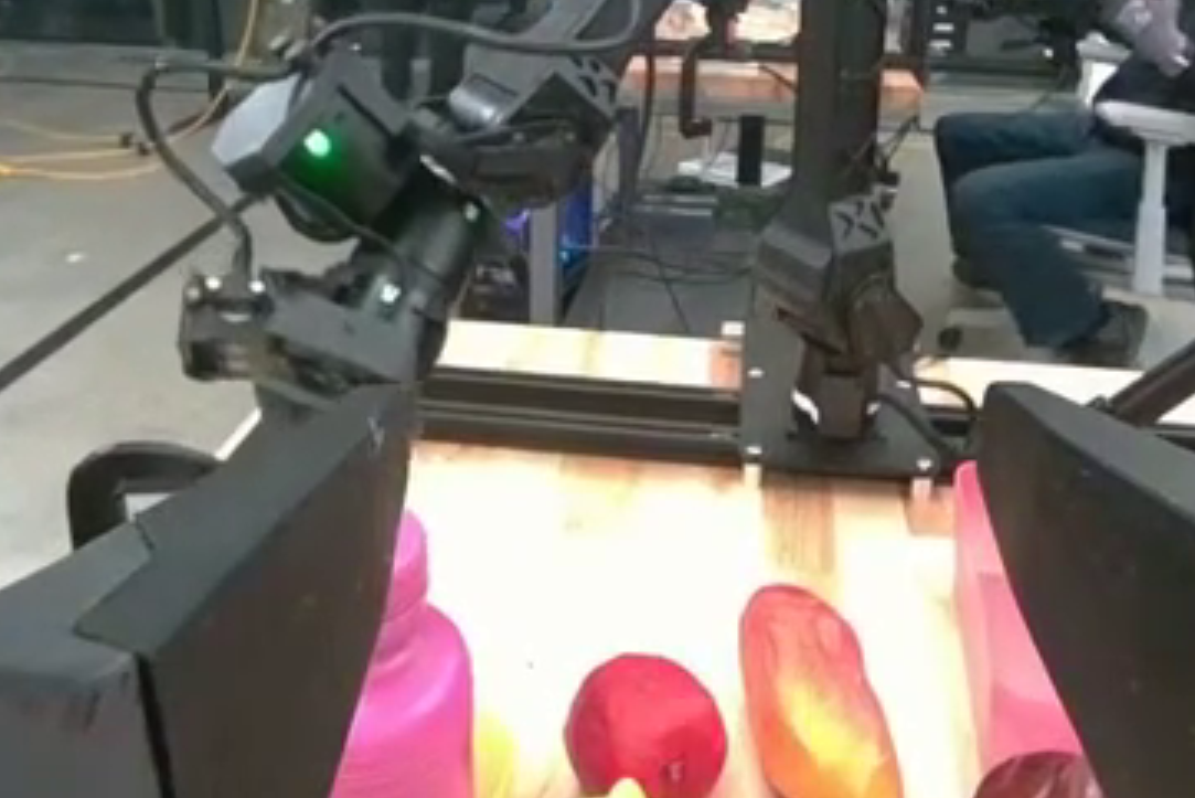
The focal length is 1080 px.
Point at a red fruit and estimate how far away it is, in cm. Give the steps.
Location: (647, 733)
Edges: (571, 717), (725, 739)
Size in pixels = sqrt((725 - 571)**2 + (739 - 717)**2) = 156 px
True size ~ 6.3 cm
Distance = focal length * true size / size in pixels = 1080 * 6.3 / 156 = 43.6 cm
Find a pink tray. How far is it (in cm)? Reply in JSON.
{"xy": [1021, 726], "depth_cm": 46.1}
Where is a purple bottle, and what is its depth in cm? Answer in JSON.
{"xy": [395, 736], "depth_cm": 35.1}
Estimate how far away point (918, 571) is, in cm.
61.0
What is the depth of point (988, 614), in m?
0.54
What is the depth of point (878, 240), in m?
0.66
